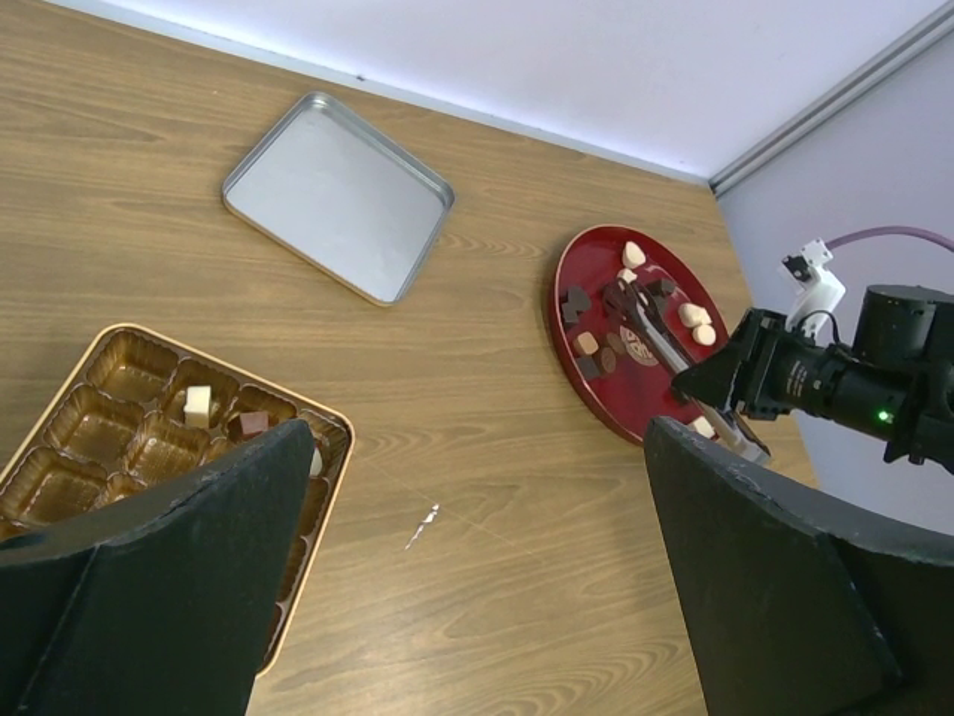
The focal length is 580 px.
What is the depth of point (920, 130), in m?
0.775
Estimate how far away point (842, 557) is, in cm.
6.9
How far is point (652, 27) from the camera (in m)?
0.687
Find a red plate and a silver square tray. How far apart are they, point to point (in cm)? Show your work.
Red plate: pixel (634, 394), depth: about 68.1 cm
Silver square tray: pixel (325, 185), depth: about 57.0 cm
Offset in the image plane: about 39.3 cm
Depth offset = 68.1 - 57.0 = 11.1 cm
Total distance = sqrt(offset in the image plane^2 + depth offset^2) = sqrt(39.3^2 + 11.1^2) = 40.8 cm
